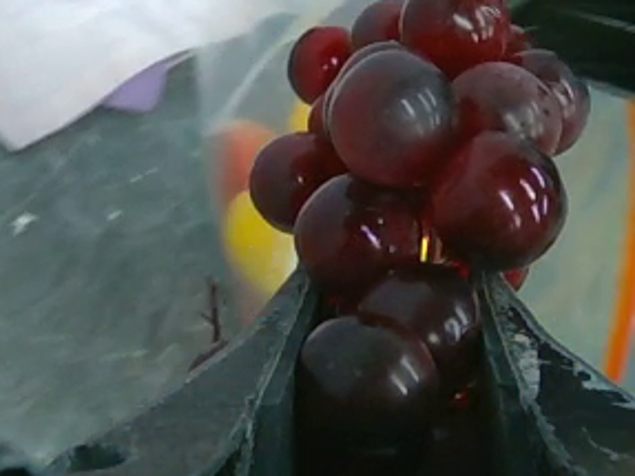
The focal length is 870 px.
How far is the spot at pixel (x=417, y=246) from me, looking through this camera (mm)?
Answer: 125 mm
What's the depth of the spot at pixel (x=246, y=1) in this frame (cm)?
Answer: 57 cm
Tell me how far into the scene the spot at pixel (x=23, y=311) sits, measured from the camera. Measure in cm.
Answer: 45 cm
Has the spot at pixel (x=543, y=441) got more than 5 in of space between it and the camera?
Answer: nope
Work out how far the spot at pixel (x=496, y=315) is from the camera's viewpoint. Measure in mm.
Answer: 117 mm
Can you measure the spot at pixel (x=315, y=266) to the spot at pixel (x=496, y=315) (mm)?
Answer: 28 mm
